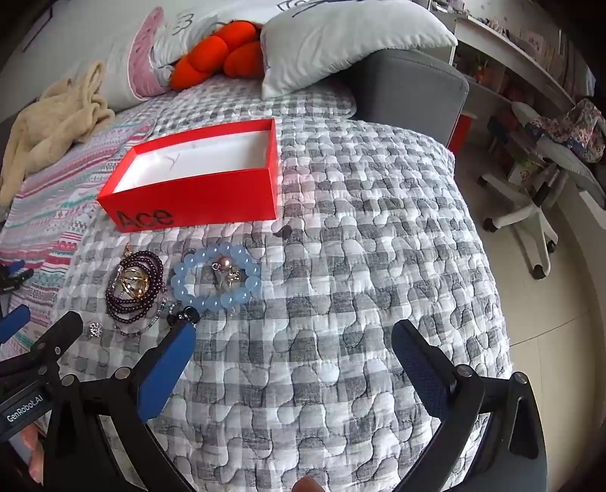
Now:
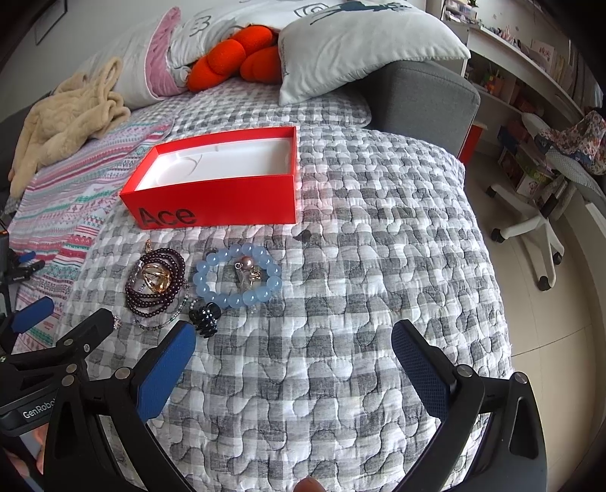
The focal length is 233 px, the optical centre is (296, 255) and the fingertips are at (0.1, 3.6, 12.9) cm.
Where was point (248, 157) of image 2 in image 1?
[226, 152]
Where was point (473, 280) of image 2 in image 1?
[467, 273]
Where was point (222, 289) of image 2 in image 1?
[200, 292]
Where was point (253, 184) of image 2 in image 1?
[229, 180]
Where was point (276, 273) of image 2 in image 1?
[255, 273]
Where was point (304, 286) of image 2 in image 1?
[285, 285]
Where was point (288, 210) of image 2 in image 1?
[267, 206]
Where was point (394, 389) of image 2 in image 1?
[385, 392]
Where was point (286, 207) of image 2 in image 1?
[264, 202]
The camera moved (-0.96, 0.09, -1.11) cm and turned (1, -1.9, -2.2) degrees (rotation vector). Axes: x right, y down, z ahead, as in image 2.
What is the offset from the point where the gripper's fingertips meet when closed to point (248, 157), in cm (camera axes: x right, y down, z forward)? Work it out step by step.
In image 1: (226, 152)
Lens distortion: too large to triangulate
Depth by eye ~ 22.8 cm
Right of the camera ~ -5.0 cm
Down from the camera ~ -10.4 cm
From the fingertips = (right, down, depth) - fingertips = (-5.0, -10.4, 22.8) - (0.1, 3.6, 12.9) = (-5.1, -14.0, 9.9) cm
Between the fingers? no
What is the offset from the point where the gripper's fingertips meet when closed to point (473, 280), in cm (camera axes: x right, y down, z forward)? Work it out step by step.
In image 1: (467, 273)
Lens distortion: too large to triangulate
Depth by eye ~ 17.9 cm
Right of the camera ~ 17.4 cm
Down from the camera ~ 2.4 cm
From the fingertips = (right, down, depth) - fingertips = (17.4, 2.4, 17.9) - (0.1, 3.6, 12.9) = (17.3, -1.2, 5.0) cm
Between the fingers? no
